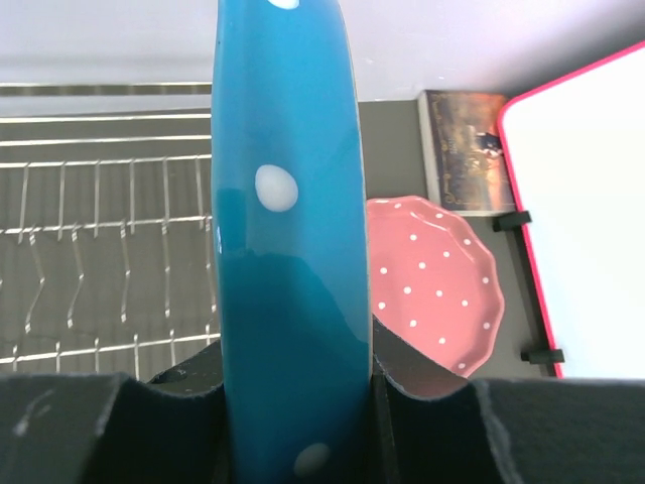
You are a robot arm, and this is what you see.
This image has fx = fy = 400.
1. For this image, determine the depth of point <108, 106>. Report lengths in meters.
0.388 meters.
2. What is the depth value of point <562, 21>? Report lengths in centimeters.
36.6 centimeters.
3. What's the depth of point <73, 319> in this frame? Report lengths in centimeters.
34.9 centimeters.
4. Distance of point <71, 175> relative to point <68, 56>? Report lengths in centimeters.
10.7 centimeters.
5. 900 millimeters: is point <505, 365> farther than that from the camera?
No.
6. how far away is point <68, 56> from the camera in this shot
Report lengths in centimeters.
32.7 centimeters.
